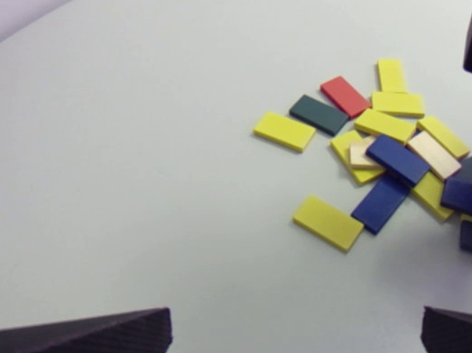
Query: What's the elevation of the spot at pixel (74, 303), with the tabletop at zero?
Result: 0.0 centimetres
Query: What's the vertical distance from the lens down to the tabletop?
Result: 24.0 centimetres
